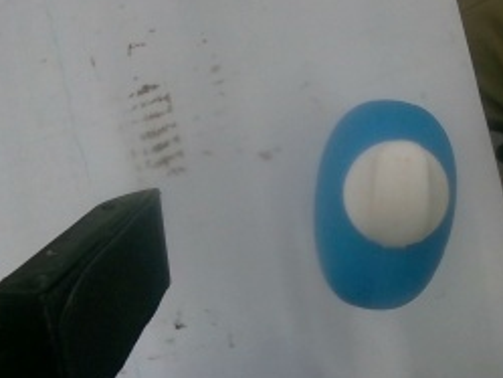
1. need width of the white cap
(in centimetres) Round it.
3 centimetres.
2. At what distance from the camera does the white cap appear?
a) 6 centimetres b) 13 centimetres c) 3 centimetres d) 1 centimetre
b
